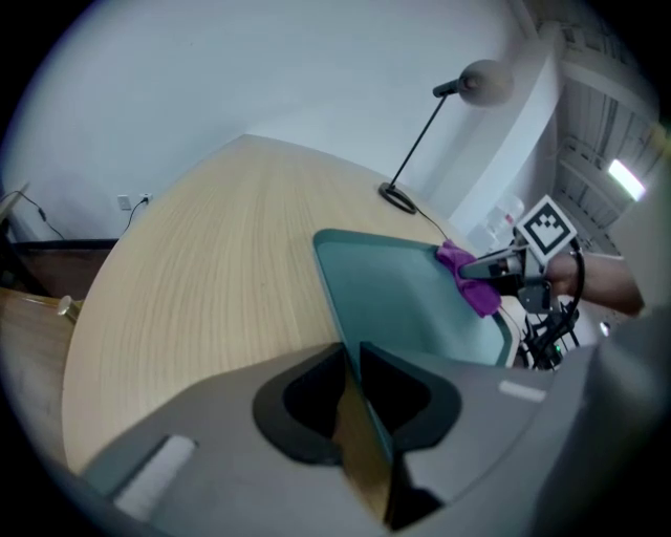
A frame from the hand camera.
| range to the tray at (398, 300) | 0.167m |
